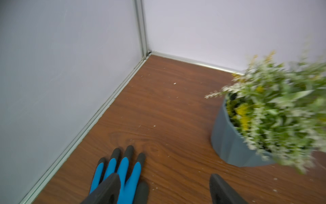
- the glove near (122,169) lateral offset from jaws (meters): left 0.084
- tool tip to the glove near (122,169) along axis (meters): 0.097
